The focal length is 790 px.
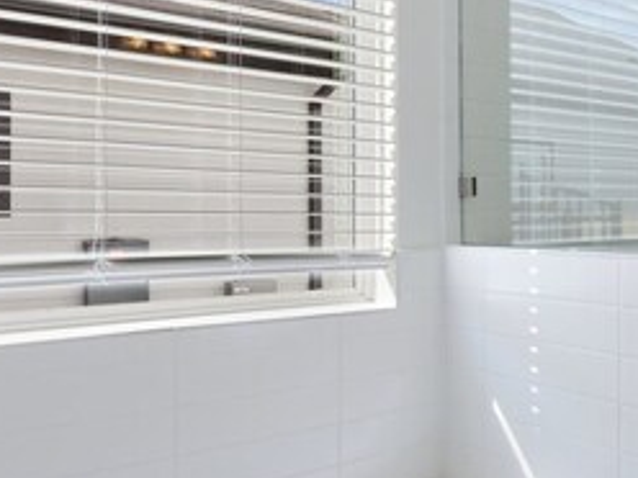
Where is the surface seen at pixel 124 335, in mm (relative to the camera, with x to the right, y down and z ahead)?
(-368, 186, 1612)

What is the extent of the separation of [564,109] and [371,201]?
0.55 meters

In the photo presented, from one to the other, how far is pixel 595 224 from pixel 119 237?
1.06 meters

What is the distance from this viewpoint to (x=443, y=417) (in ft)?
6.87

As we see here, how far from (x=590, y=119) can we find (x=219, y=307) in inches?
39.2

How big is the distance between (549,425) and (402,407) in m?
0.39

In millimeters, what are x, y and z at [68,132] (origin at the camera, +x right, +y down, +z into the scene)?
(-478, -210, 1614)

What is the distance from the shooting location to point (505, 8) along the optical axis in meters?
2.06

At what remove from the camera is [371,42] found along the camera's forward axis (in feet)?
6.64

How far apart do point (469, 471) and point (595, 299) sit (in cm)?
62

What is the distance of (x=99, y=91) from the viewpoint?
1.64m

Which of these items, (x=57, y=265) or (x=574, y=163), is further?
(x=574, y=163)

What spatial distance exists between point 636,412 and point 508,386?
14.8 inches

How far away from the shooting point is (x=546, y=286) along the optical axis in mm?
1785

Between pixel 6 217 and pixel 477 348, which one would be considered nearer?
pixel 6 217

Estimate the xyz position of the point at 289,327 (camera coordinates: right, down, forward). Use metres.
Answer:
(-0.06, 0.20, 1.82)

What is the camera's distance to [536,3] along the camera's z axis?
2.01 meters

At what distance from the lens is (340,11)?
6.37 feet

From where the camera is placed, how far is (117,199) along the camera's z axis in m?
1.67

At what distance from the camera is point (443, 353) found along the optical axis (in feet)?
6.87
